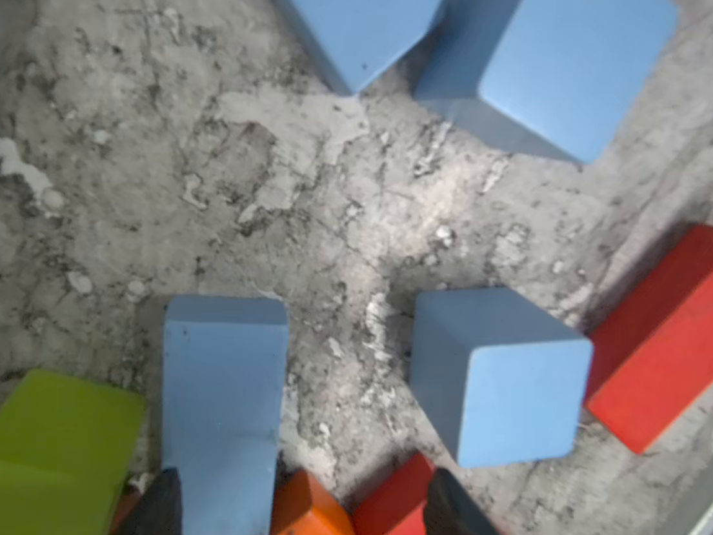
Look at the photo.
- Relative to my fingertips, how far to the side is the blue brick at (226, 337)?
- Left: 16 mm
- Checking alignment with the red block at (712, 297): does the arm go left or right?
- Right
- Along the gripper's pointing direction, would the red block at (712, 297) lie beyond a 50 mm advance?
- No
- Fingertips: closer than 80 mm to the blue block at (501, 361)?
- Yes
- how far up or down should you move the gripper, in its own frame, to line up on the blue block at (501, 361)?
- Up: 26 mm
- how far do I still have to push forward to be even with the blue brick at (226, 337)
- 14 mm
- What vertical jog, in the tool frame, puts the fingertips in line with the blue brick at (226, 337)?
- Up: 28 mm
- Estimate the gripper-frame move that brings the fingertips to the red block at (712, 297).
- Right: 109 mm, then up: 25 mm, then forward: 34 mm
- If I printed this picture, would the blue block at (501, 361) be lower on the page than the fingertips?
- No
